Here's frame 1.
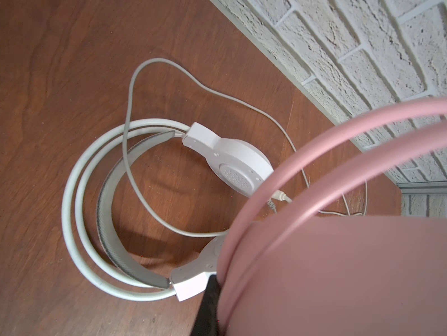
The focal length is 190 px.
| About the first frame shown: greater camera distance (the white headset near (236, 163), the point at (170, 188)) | The point at (170, 188) |
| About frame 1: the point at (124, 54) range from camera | 24 centimeters |
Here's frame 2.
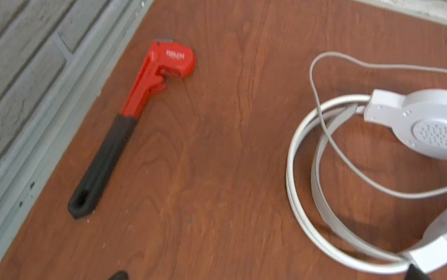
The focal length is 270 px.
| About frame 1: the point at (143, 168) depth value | 24 centimeters |
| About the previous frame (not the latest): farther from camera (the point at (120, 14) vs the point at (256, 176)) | The point at (120, 14) |
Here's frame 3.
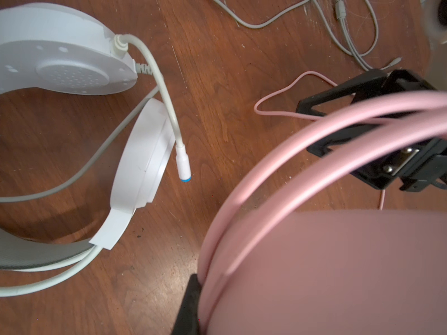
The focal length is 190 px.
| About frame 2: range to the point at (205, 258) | 29 centimeters |
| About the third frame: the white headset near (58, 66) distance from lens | 13 centimeters |
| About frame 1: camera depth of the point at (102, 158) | 22 centimeters |
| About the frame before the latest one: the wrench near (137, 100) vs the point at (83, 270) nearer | The point at (83, 270) |
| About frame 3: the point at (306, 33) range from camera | 34 centimeters |
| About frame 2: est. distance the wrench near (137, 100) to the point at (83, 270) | 17 centimeters |
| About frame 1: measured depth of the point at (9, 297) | 17 centimeters |
